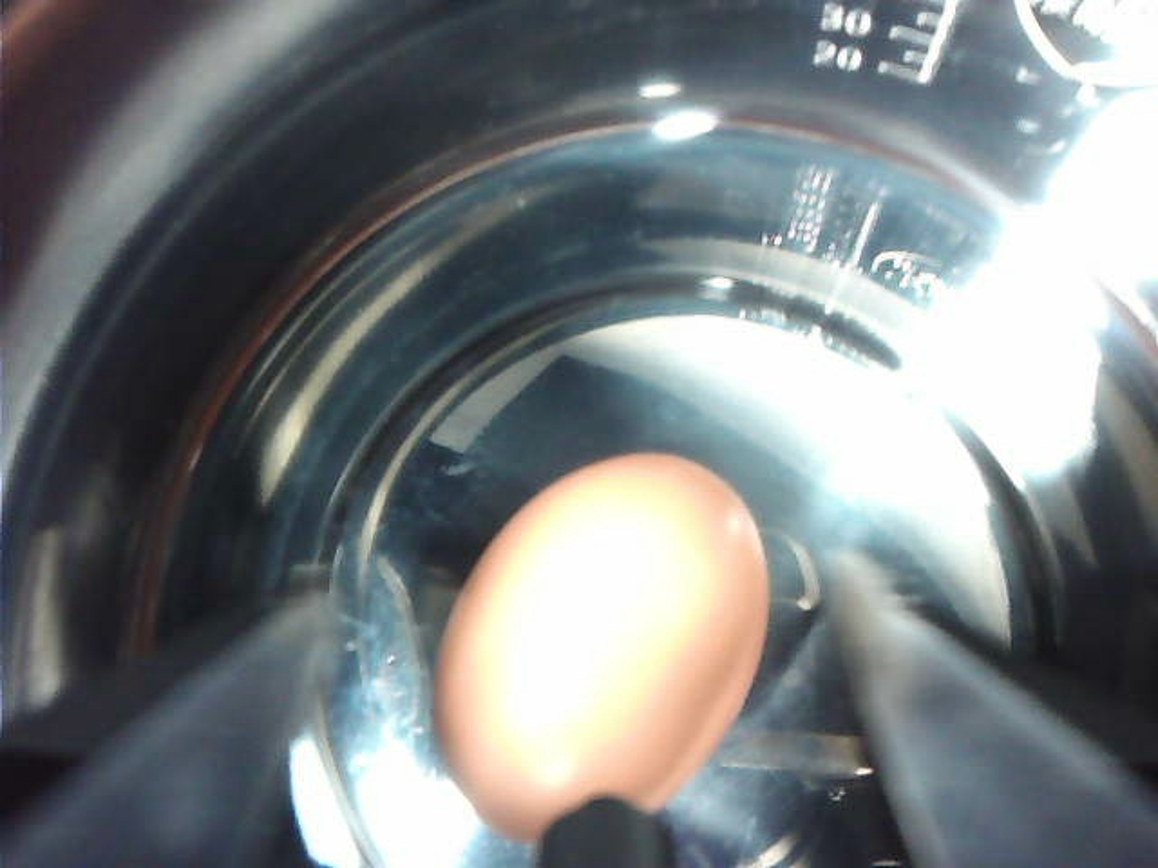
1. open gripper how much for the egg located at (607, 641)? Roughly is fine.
About 40 mm.
